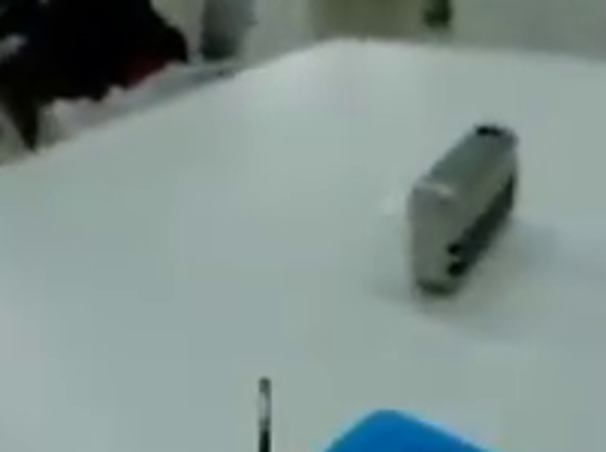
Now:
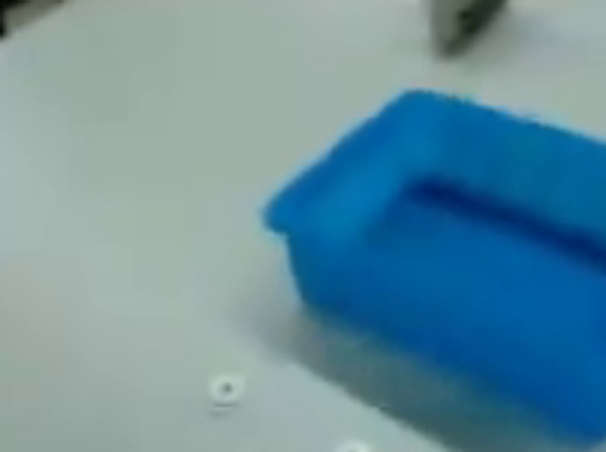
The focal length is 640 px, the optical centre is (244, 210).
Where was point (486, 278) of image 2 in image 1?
out of view
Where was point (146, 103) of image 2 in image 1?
[39, 336]
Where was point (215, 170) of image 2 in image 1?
out of view
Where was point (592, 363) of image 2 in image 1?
out of view
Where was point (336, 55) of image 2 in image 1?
[287, 289]
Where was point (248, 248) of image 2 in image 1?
out of view
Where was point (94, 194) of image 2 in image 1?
out of view
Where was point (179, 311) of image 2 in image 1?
out of view
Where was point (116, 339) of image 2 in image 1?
out of view
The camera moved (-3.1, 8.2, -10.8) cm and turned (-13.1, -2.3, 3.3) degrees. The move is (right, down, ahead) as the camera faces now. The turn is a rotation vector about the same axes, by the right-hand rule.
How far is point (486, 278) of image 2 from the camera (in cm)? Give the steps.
Same point in image 1: out of view, so can't triangulate
Depth ≈ 28.3 cm
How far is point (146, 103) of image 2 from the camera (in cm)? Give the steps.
Same point in image 1: (39, 336)
Lens distortion: too large to triangulate
Depth ≈ 49.9 cm
